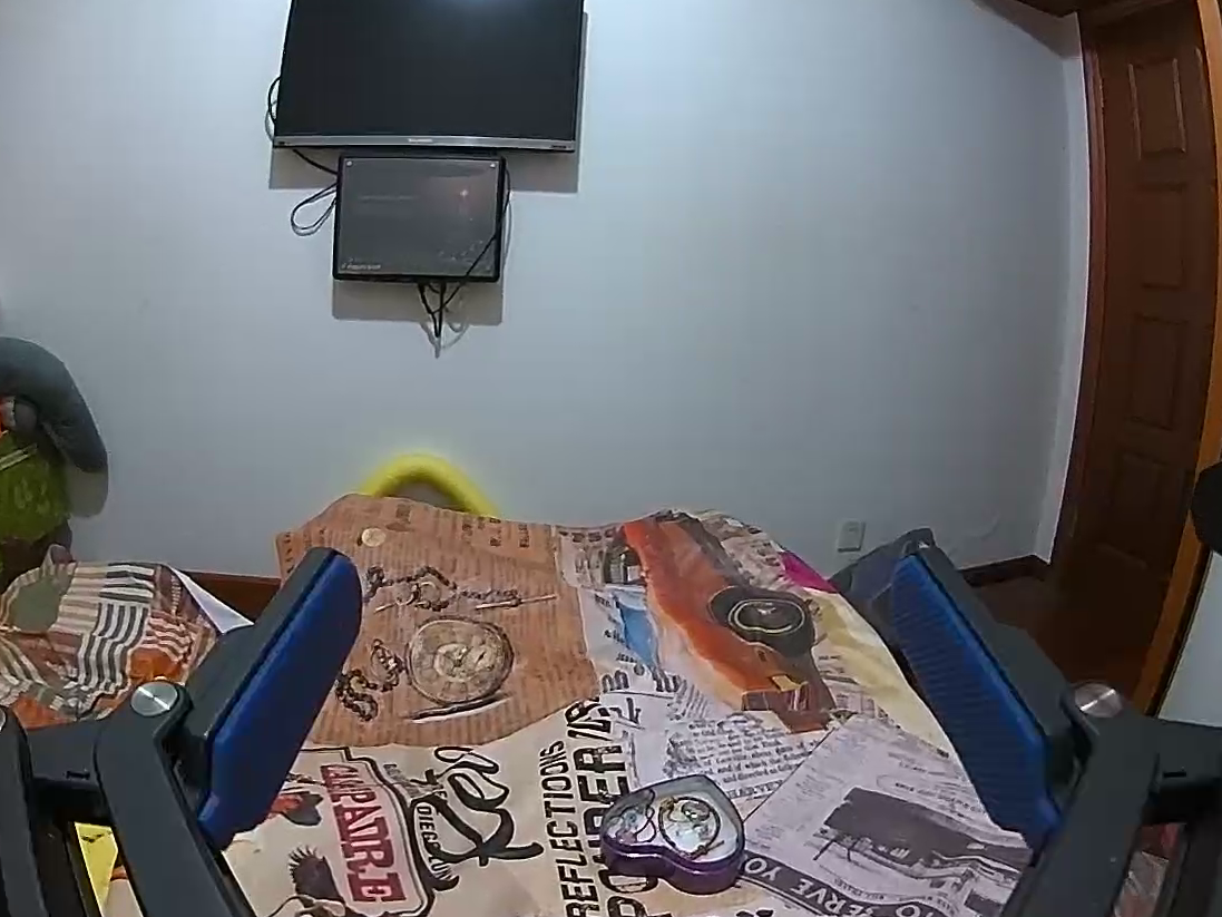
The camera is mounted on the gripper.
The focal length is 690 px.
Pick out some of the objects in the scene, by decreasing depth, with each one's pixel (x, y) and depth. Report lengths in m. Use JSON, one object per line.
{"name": "yellow curved object", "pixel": [437, 472], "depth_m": 1.600}
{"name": "black small monitor", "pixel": [399, 217], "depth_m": 1.458}
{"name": "purple heart-shaped tin", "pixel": [685, 832], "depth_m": 0.398}

